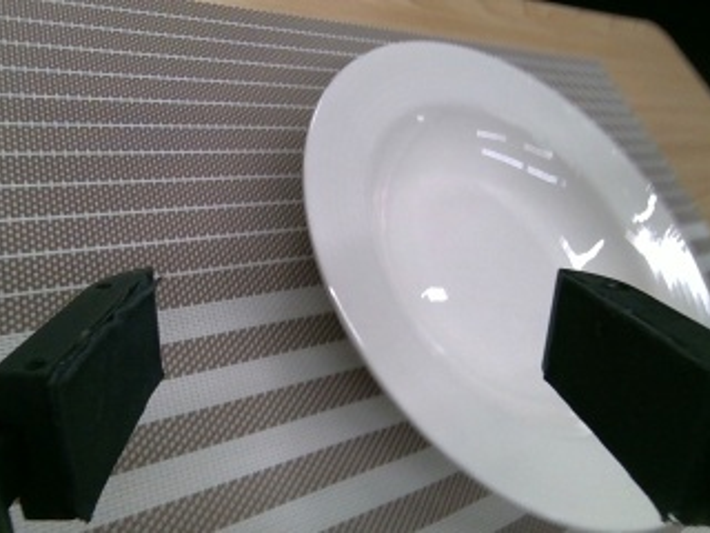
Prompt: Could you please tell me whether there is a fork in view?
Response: No, there isn't.

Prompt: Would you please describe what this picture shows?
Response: A shiny white dish sits on a brown and white striped placemat on a light wooden surface, with one of the gripper's two black fingers on either side of the dish's edge.

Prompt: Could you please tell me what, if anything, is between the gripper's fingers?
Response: The rim of a white plate

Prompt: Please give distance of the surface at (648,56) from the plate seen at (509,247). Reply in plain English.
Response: Estimated: 34.0 centimetres.

